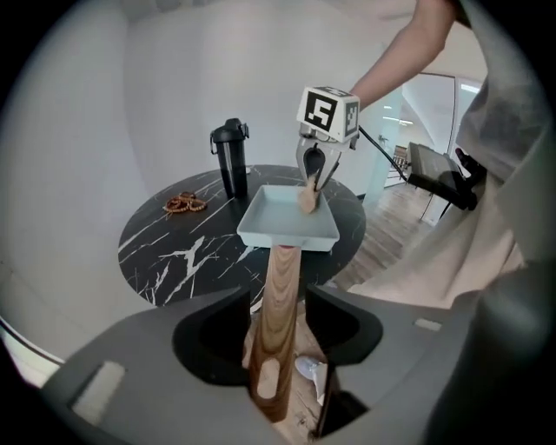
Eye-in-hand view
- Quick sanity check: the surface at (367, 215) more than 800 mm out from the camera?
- Yes.
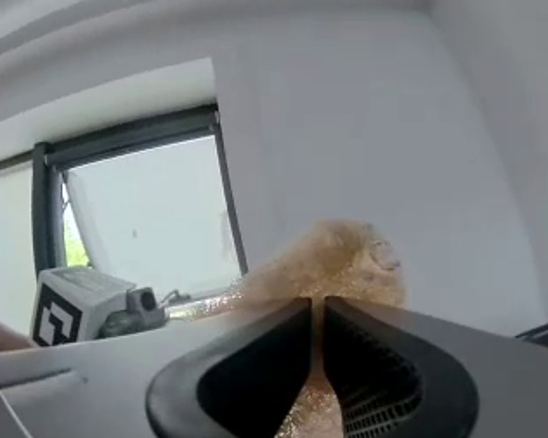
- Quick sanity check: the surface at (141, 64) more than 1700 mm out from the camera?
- No.
